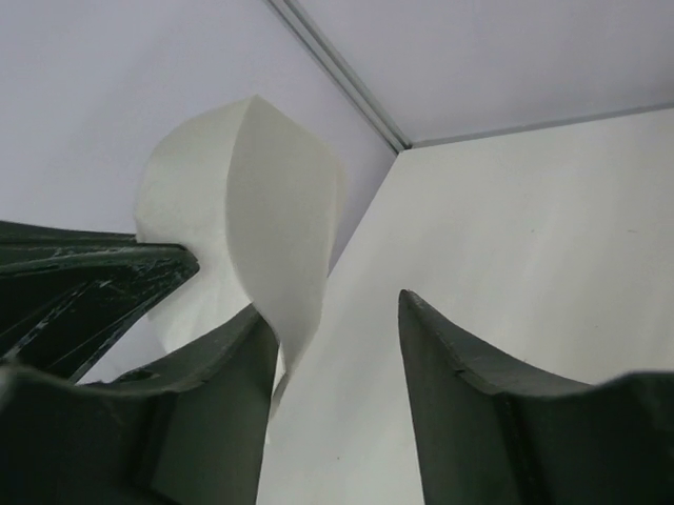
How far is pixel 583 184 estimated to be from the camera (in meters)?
0.499

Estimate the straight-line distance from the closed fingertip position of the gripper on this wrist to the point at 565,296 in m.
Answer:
0.375

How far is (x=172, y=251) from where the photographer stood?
5.92 inches

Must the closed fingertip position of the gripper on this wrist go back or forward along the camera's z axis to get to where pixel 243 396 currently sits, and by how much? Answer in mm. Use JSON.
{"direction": "back", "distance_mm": 55}

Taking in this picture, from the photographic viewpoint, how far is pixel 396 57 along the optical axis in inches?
26.19

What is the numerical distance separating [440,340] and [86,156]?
60.9 centimetres

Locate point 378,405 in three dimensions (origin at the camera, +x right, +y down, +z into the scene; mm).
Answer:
(46, 189, 516)

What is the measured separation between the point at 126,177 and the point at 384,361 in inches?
17.55

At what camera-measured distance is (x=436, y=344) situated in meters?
0.095

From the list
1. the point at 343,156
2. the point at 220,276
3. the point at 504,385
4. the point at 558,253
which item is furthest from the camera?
the point at 343,156

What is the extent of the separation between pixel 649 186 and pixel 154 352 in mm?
691

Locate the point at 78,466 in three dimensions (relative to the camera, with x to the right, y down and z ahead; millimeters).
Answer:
(-27, 22, 42)

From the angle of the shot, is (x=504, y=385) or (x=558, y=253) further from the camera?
(x=558, y=253)

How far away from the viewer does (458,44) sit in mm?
585

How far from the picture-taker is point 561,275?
0.452 metres

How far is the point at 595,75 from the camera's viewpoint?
0.521 metres

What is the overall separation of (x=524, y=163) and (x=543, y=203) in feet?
0.295

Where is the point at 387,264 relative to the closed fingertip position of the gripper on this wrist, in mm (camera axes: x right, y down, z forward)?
(74, -1, 515)

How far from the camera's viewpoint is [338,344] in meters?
0.631

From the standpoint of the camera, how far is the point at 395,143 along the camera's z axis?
0.850 meters

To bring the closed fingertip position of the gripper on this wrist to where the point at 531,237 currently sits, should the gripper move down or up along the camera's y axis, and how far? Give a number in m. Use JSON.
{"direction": "up", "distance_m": 0.039}

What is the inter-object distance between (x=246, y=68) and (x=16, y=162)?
0.353 metres

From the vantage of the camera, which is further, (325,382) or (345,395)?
(325,382)

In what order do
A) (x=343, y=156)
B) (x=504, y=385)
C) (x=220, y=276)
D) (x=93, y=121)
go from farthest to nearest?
(x=343, y=156) > (x=93, y=121) > (x=220, y=276) > (x=504, y=385)

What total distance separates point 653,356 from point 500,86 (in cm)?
42.9

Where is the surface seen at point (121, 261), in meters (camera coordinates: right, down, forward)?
(-0.076, 0.002, 0.140)

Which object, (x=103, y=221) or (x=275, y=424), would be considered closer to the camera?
(x=103, y=221)
